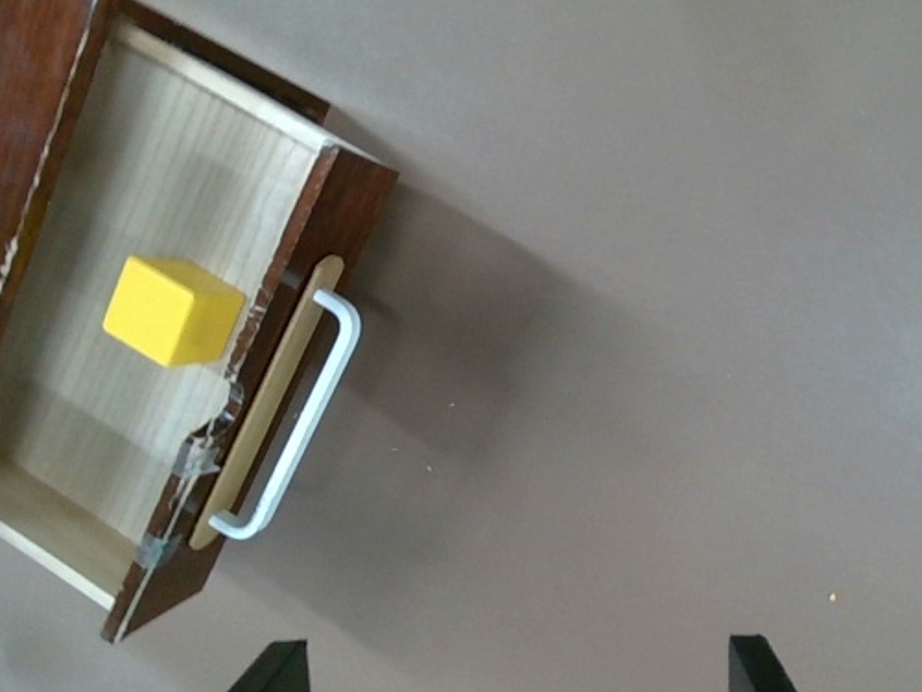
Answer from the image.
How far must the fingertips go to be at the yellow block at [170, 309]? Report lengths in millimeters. 346 mm, roughly.
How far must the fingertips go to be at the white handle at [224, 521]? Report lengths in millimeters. 344 mm, roughly.
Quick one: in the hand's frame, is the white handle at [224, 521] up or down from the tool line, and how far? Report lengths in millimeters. For the arm to point straight at the white handle at [224, 521], its up/down shift in the gripper frame is 54 mm down.
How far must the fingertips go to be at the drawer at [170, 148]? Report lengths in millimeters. 432 mm, roughly.
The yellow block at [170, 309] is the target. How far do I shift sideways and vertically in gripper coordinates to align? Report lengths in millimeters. It's 216 mm to the left and 78 mm up in the gripper's frame.
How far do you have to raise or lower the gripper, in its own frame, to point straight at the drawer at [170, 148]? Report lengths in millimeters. The up/down move of the end effector in its own frame that lines it up with the drawer at [170, 148] is 179 mm up.
